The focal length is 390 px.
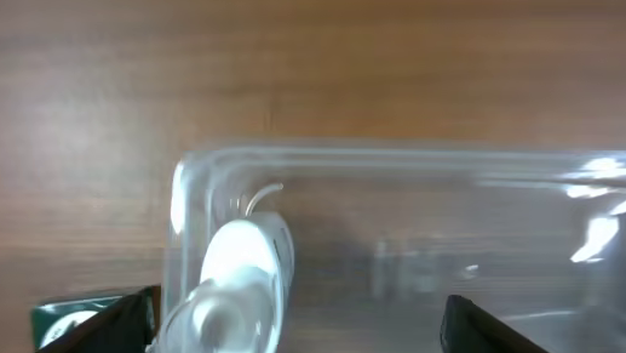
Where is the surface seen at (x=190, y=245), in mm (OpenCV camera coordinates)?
(-78, 44, 248)

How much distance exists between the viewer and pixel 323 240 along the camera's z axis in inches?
9.88

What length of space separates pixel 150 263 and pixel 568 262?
267 mm

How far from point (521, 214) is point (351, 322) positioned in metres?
0.13

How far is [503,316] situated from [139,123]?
0.865 ft

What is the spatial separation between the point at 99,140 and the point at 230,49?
0.339 feet

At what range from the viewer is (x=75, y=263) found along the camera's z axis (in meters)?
0.24

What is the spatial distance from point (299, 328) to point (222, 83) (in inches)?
6.47

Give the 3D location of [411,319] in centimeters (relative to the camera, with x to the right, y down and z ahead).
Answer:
(6.2, 9.0, 25.1)

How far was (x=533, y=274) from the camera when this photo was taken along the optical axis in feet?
0.84

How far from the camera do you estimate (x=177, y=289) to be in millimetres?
246

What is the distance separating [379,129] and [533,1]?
13.5 cm

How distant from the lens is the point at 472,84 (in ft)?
0.85

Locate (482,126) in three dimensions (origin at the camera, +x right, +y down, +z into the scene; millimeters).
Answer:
(110, -32, 259)

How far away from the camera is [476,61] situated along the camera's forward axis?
0.26 m

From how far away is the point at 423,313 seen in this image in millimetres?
251

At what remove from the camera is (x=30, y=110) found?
0.25 metres

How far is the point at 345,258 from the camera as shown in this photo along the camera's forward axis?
251mm
